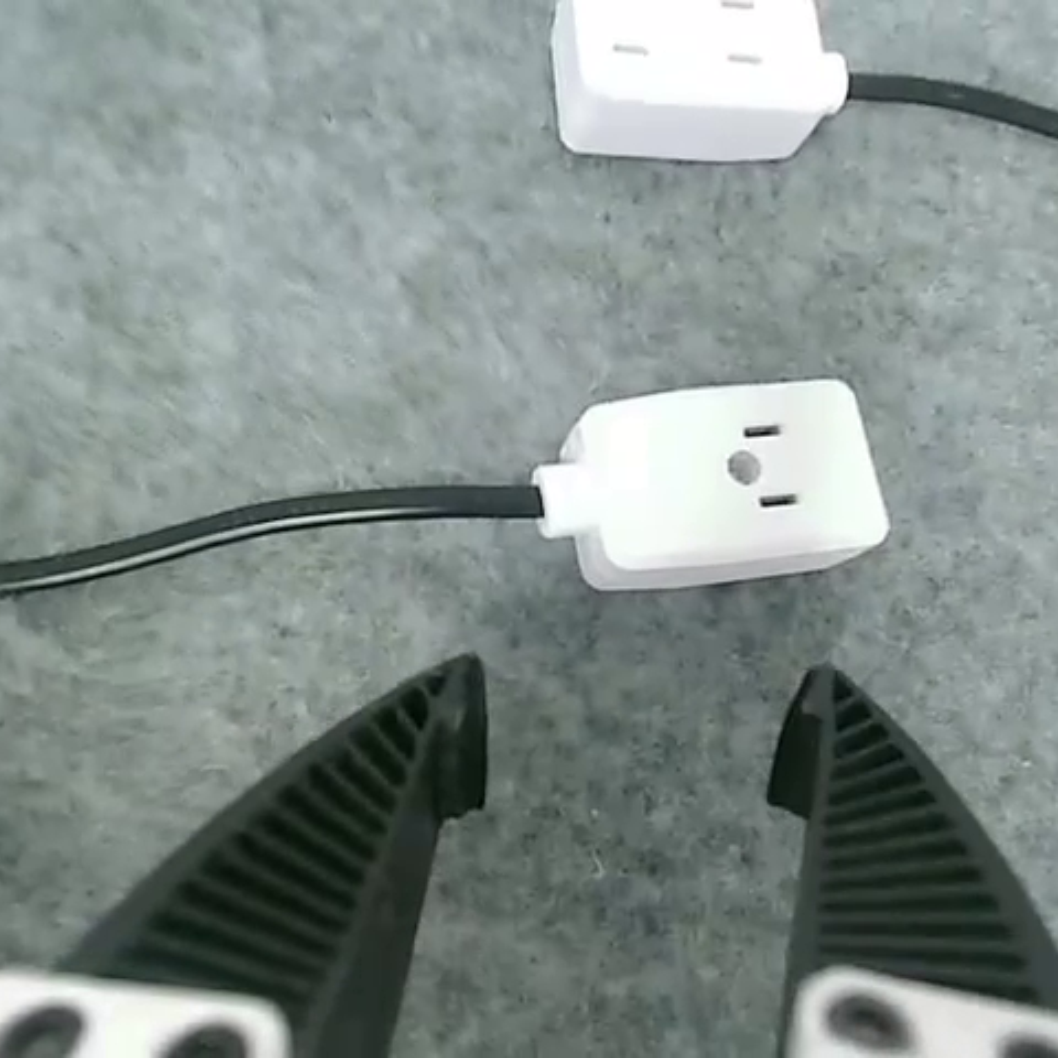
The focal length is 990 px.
From one end to the other, the plug seen at (x=721, y=483) is roughly 56mm.
The plug seen at (x=721, y=483) sits 160mm from the camera.
The plug seen at (x=721, y=483) is approximately 32mm in width.
